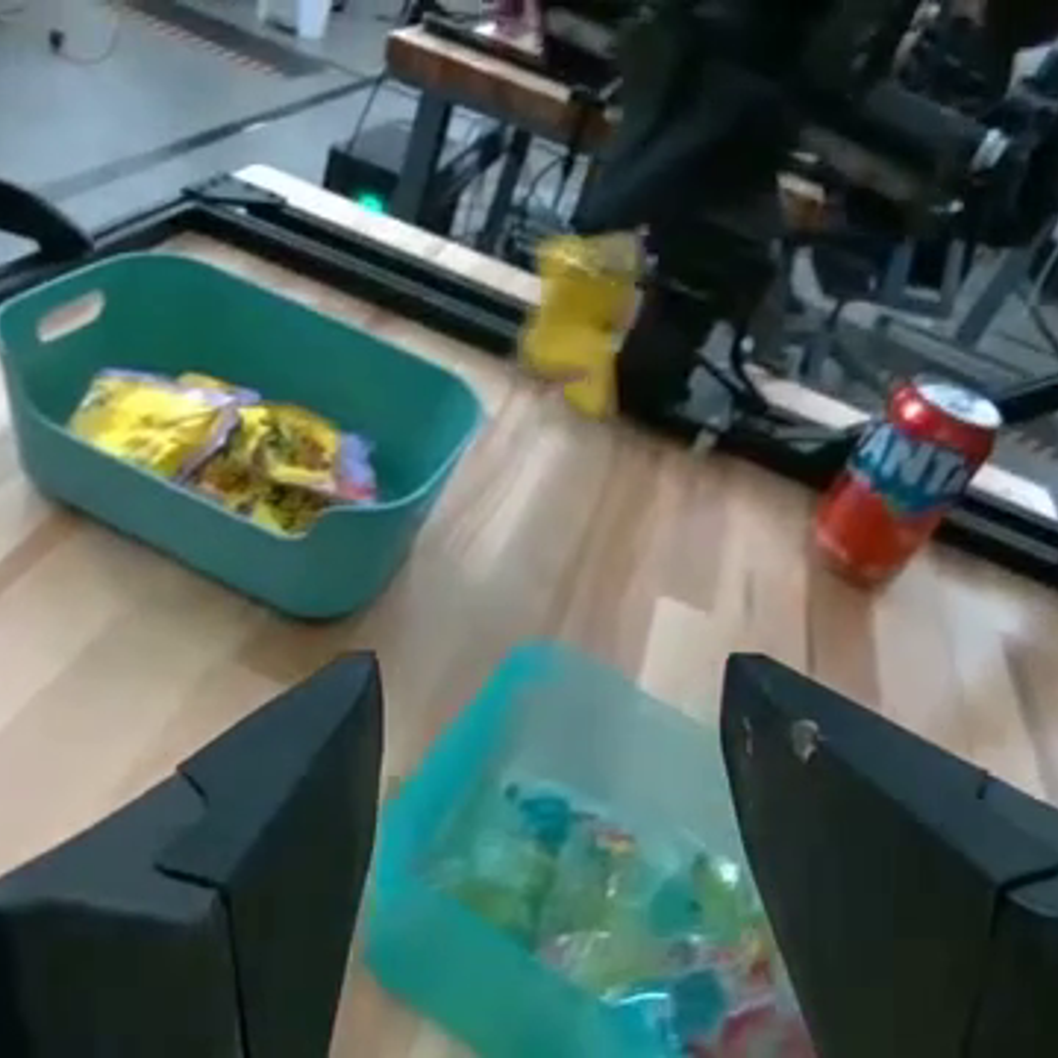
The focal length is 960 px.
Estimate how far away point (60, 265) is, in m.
0.588
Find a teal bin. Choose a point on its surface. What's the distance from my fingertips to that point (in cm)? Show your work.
Where the fingertips would meet: pixel (564, 703), depth ≈ 11.0 cm
Teal bin: pixel (139, 312), depth ≈ 50.2 cm
Forward = object depth - fingertip depth = 50.2 - 11.0 = 39.2 cm
Right of the fingertips ≈ -18.8 cm
Down from the fingertips ≈ -13.7 cm
Distance = √(forward² + right² + down²) = √(39.2² + (-18.8)² + (-13.7)²) = 45.6 cm
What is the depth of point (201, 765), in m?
0.076
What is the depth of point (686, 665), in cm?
48.9
